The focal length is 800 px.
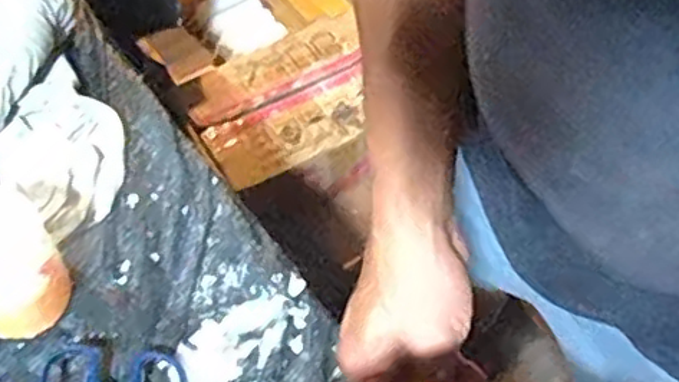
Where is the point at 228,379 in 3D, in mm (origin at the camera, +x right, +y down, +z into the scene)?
(-74, 125, 519)

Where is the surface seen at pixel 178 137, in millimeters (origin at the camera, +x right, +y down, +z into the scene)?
(-127, -42, 625)

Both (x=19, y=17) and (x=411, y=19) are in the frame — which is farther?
(x=19, y=17)

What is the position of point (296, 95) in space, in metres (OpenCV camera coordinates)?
(-0.062, -0.133, 1.130)

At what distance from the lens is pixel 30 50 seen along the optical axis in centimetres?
60.7

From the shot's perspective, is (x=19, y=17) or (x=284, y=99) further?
(x=284, y=99)

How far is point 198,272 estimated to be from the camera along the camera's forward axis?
56.2 centimetres

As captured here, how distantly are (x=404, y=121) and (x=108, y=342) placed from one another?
0.259 m

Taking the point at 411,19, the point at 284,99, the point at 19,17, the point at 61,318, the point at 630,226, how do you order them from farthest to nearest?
the point at 284,99
the point at 19,17
the point at 61,318
the point at 411,19
the point at 630,226

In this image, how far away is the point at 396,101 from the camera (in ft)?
1.423

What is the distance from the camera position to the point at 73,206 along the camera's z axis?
58.3 cm

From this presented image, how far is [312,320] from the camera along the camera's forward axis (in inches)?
21.11

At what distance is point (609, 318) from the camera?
18.94 inches

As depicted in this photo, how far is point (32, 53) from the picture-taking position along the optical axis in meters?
0.607

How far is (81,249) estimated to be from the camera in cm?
57.6

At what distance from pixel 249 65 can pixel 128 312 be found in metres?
0.666

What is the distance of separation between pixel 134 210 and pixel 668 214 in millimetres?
404

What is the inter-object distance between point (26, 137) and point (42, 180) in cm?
4.4

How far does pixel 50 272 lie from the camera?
0.506m

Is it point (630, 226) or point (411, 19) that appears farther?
point (411, 19)

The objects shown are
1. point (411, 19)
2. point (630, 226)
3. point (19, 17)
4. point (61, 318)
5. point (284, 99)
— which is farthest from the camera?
point (284, 99)

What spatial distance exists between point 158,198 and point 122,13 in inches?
24.85

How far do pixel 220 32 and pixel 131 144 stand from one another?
37.59 inches
